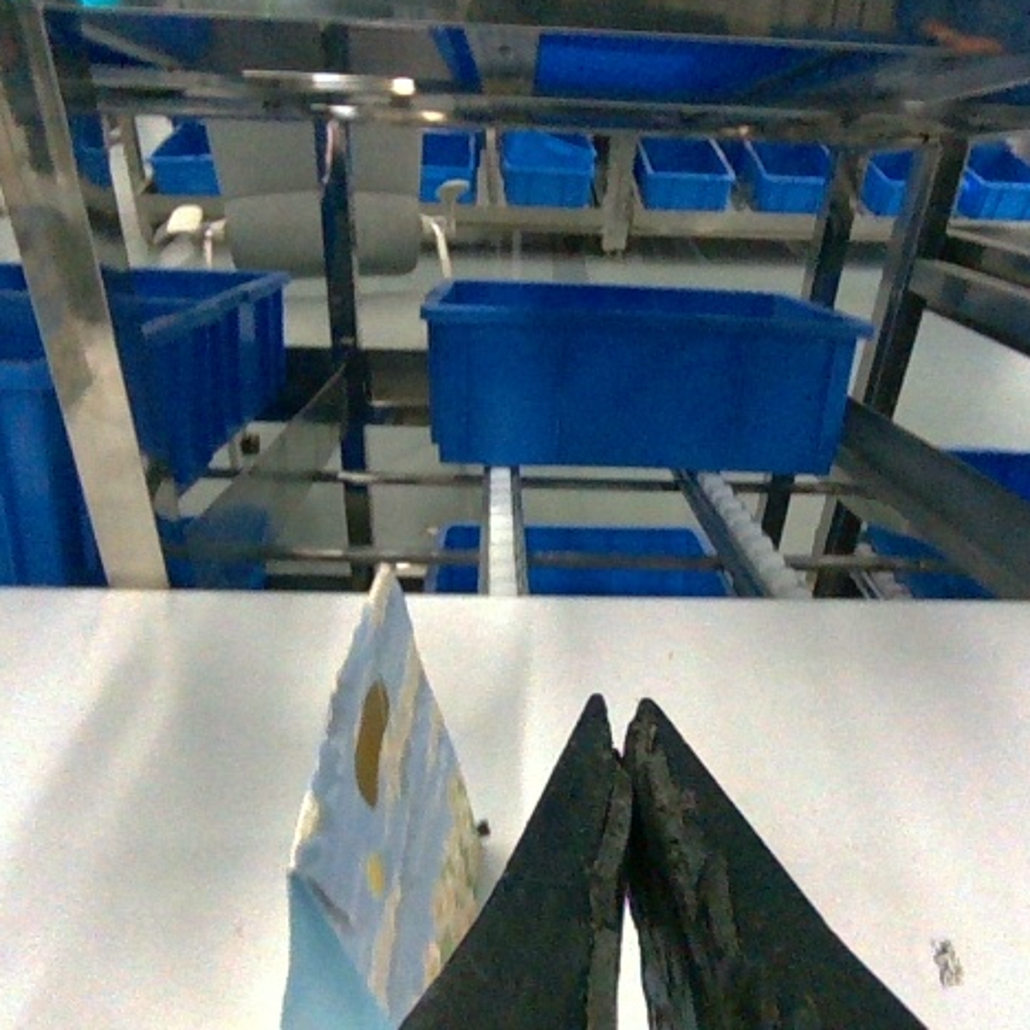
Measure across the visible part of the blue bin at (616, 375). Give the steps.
True span ≈ 43.5 cm
Endpoints: (430, 370), (846, 383)
Apparent span = √((846 − 430)² + (383 − 370)²) = 416 px
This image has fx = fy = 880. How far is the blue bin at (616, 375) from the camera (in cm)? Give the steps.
Depth = focal length × true span / apparent span = 880 × 43.5 / 416 = 92.0 cm
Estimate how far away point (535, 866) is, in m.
0.07
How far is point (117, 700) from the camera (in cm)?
46.9
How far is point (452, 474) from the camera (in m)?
1.05
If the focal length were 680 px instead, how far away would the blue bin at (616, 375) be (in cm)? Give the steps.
Depth = focal length × true span / apparent span = 680 × 43.5 / 416 = 71.1 cm
